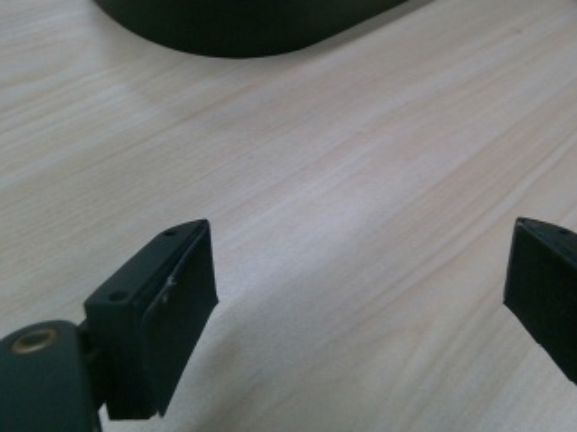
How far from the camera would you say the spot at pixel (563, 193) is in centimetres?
16.1 centimeters
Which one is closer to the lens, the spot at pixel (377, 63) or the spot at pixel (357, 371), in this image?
The spot at pixel (357, 371)
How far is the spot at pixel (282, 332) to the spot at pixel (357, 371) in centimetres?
2.7 centimeters
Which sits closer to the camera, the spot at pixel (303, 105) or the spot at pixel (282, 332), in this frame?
The spot at pixel (282, 332)
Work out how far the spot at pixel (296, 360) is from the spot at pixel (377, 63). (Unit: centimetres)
14.1 centimeters
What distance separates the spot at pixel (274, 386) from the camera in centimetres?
12.0 centimeters
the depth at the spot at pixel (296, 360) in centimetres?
12.4 centimeters
